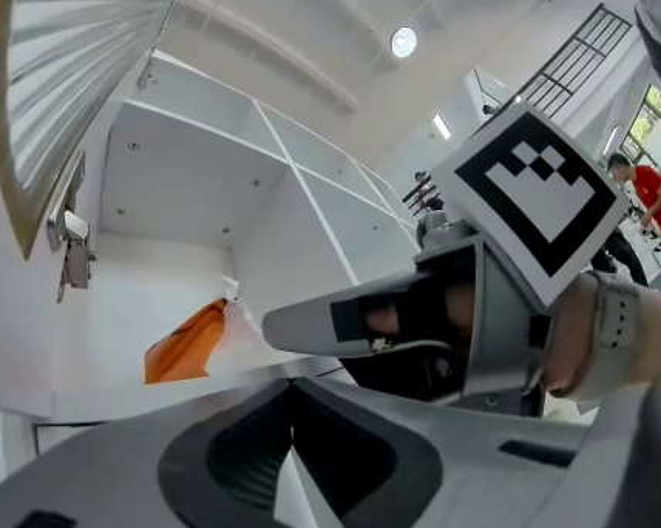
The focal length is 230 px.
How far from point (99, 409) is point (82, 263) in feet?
0.313

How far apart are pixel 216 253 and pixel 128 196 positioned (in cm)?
21.3

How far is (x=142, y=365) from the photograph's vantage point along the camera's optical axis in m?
0.247

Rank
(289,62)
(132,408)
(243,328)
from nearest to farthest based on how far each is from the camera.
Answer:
(132,408) → (243,328) → (289,62)

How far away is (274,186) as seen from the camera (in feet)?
1.294

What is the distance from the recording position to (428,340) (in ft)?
0.334

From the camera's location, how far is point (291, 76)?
3.183 m

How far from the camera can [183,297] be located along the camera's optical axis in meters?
0.350

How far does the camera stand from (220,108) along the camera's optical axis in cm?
47.9

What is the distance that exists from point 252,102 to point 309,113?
411.7 cm

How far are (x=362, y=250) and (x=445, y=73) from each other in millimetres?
5192

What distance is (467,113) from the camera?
165.09 inches

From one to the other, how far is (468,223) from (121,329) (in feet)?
1.327

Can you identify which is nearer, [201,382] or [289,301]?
[201,382]

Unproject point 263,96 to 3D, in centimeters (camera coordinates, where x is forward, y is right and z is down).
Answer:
(325.8, -101.0, -279.6)

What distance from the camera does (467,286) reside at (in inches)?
3.67

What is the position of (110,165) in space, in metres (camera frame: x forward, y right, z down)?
(0.218, -0.293, -0.139)

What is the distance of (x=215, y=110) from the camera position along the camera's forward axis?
1.565 feet

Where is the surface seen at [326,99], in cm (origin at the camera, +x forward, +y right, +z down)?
(377.0, 2.6, -299.5)

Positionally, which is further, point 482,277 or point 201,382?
point 201,382

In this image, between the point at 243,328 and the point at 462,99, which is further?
the point at 462,99

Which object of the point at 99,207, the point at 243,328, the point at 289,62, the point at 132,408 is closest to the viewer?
the point at 132,408

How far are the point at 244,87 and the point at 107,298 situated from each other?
4089mm
